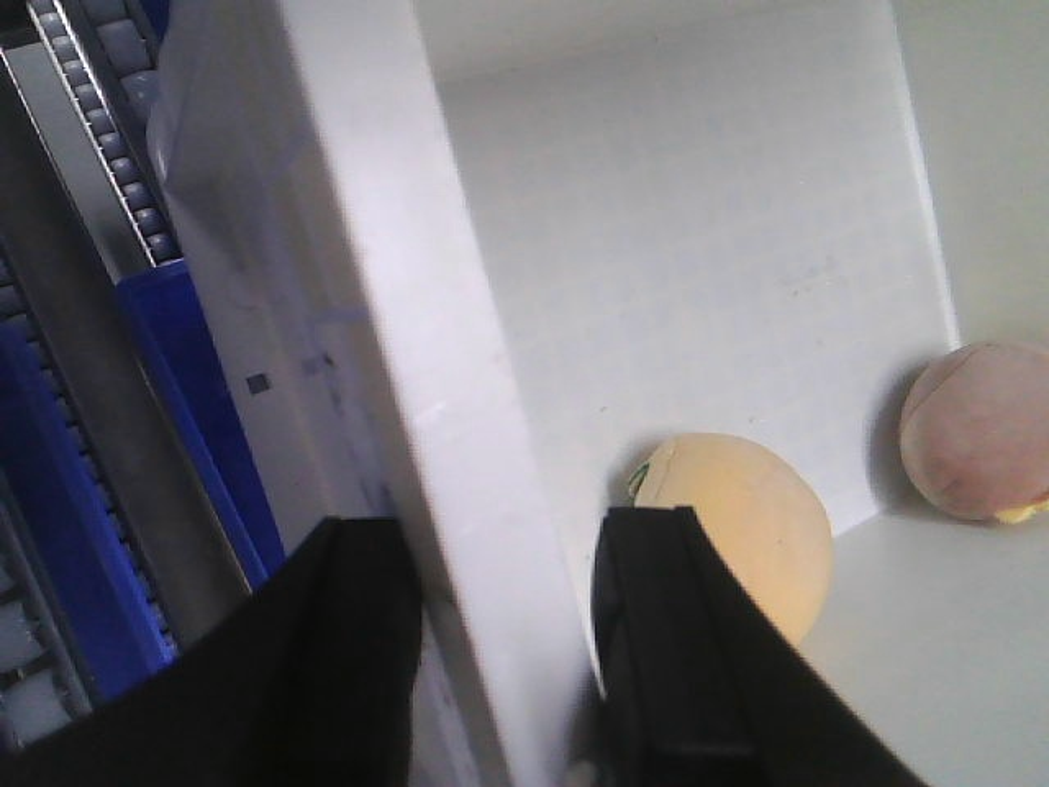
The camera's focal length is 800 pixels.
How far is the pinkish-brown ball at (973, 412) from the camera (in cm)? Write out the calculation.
Physical size ≈ 8.7 cm
Edges: (973, 345), (973, 520)
Size in the image = 520 - 345 = 175 px
Distance = focal length × physical size / size in the image = 800 × 8.7 / 175 = 39.8 cm
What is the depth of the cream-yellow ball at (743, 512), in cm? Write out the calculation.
Physical size ≈ 8.8 cm
Edges: (663, 443), (828, 587)
Size in the image = √((828 - 663)² + (587 - 443)²) = 219 px
Distance = focal length × physical size / size in the image = 800 × 8.8 / 219 = 32.1 cm
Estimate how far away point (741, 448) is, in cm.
34.3
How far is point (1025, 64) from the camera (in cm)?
37.2
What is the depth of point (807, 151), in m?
0.395
